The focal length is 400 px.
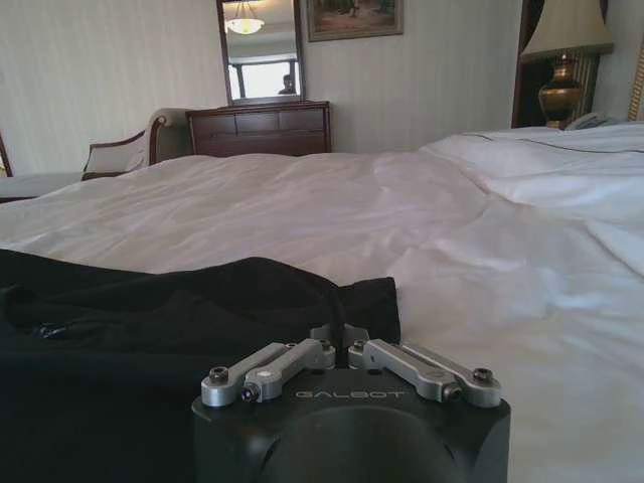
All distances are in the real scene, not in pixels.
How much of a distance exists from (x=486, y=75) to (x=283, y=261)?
3522 millimetres

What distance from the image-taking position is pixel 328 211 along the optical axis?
27.72 inches

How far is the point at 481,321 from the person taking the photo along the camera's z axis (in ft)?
1.10

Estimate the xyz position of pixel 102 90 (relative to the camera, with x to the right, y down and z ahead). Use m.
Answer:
(-2.000, -1.440, 3.621)

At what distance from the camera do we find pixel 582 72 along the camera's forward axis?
2.19 meters

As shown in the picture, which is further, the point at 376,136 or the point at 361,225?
the point at 376,136

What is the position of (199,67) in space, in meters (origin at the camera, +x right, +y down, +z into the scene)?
(-1.053, -1.581, 3.491)

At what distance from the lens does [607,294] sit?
14.59 inches

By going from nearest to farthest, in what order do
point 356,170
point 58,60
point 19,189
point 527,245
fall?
point 527,245
point 356,170
point 19,189
point 58,60

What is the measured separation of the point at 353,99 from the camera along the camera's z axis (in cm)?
348.3

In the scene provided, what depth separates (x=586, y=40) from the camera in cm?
194.5

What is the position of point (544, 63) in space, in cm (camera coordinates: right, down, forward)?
(177.4, -141.9, 305.4)

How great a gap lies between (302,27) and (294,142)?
103.4 cm

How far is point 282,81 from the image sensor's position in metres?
3.47

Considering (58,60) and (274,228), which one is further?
(58,60)

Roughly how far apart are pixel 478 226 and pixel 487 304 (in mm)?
181

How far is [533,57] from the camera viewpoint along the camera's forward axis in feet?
7.04

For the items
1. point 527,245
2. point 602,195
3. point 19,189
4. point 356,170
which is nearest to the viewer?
point 527,245

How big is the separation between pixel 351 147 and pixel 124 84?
2168mm

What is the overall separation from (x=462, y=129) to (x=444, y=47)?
0.69 meters

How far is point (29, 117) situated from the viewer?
3753mm

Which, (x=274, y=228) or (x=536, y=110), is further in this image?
(x=536, y=110)

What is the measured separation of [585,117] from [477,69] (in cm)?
159.4
